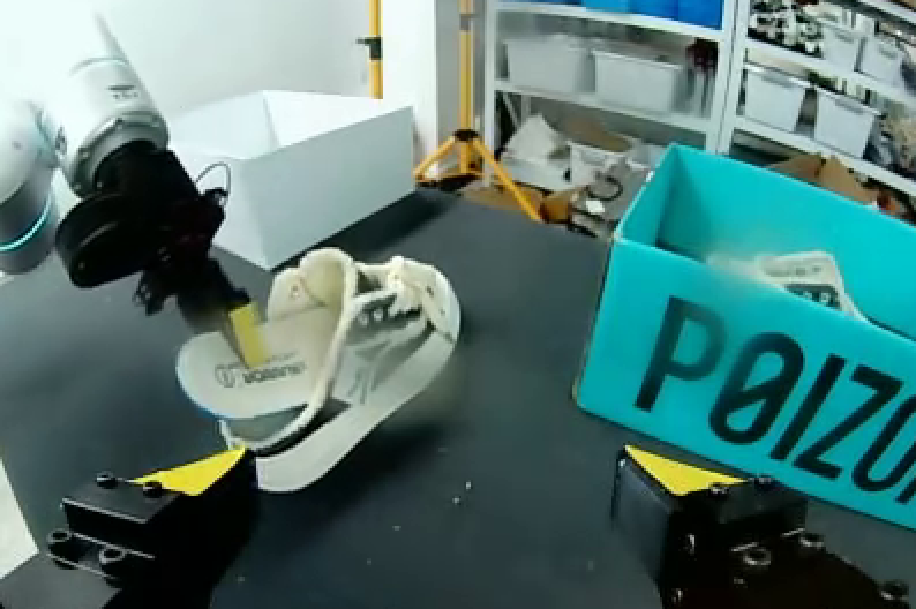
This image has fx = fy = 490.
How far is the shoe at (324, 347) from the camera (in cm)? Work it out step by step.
Real size ≈ 12.6 cm
Edges: (274, 285), (381, 418)
Apparent size = sqrt((381 - 274)^2 + (418 - 285)^2) = 171 px
Distance = focal length * real size / apparent size = 490 * 12.6 / 171 = 36.1 cm
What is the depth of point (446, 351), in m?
0.397
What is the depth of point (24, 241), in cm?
31.8
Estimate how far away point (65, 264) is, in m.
0.249
